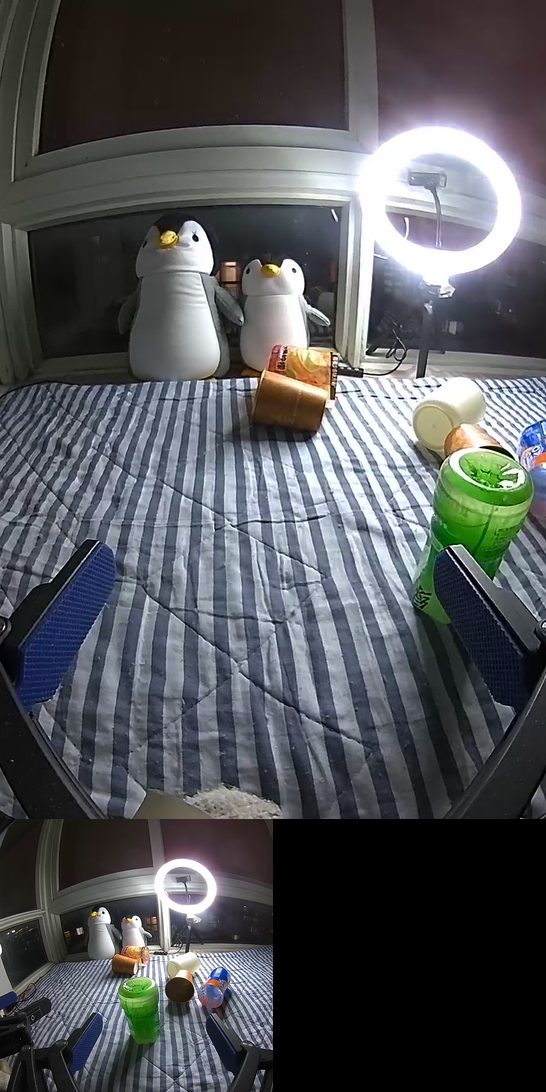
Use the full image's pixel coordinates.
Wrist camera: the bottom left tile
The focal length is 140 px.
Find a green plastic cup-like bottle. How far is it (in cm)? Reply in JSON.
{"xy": [140, 1010], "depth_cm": 19.3}
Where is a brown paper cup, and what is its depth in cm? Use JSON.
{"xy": [180, 987], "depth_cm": 34.3}
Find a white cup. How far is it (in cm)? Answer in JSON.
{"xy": [184, 963], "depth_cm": 41.7}
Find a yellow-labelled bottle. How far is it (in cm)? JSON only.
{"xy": [135, 952], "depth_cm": 52.4}
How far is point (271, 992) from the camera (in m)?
0.315
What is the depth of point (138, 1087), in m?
0.165
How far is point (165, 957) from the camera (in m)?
0.615
